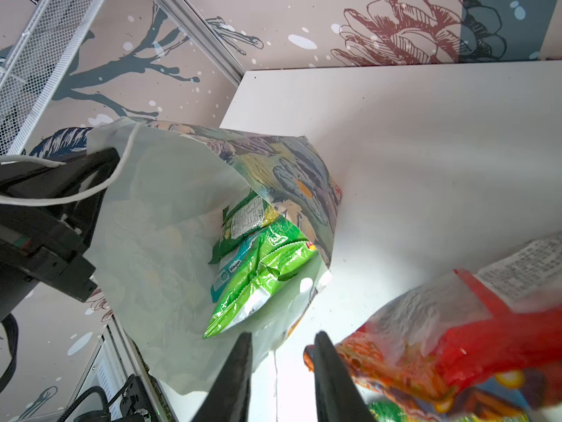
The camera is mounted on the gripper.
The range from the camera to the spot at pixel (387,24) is 36.6 cm.
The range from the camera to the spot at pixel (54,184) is 15.7 cm.
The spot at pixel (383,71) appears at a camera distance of 41.2 cm.
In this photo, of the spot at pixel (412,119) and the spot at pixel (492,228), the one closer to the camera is the spot at pixel (492,228).
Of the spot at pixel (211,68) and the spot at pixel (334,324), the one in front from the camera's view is the spot at pixel (334,324).
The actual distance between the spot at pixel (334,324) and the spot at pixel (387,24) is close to 43.5 cm.
